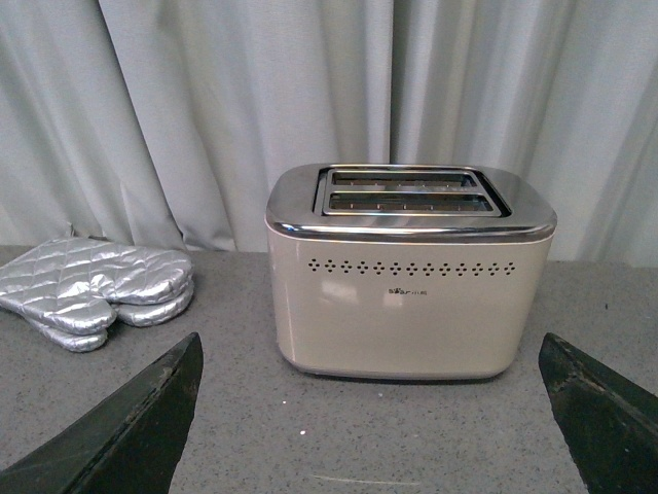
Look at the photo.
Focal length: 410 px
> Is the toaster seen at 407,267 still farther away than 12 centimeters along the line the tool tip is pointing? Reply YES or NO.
YES.
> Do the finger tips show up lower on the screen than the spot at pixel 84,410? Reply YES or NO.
NO.
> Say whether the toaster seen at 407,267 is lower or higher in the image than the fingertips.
In the image, the toaster seen at 407,267 appears higher than the fingertips.
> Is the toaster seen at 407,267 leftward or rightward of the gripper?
From what I can see, right.
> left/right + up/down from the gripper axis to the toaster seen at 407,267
Move the gripper 5.5 centimeters right and 11.0 centimeters down.
